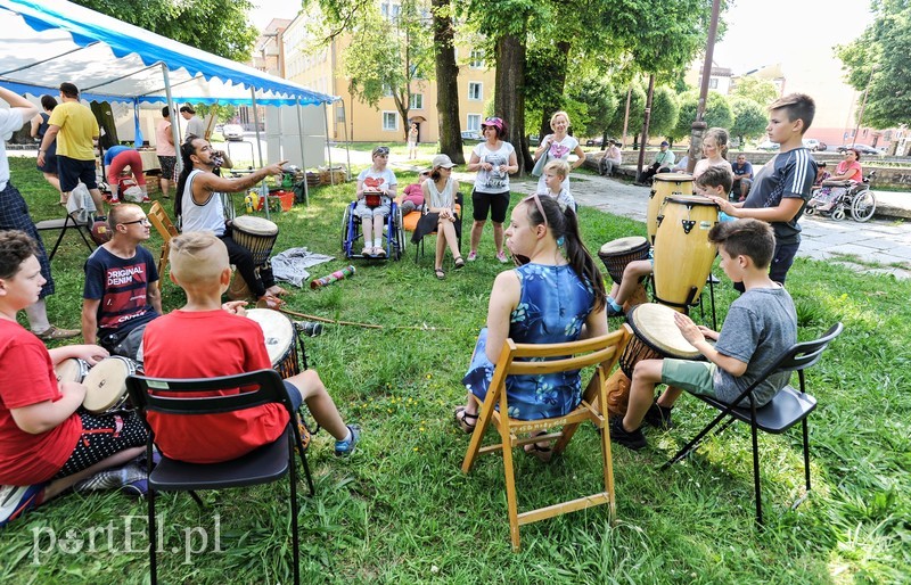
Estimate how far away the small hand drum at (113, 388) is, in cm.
223.7
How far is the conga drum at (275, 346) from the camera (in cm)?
254.9
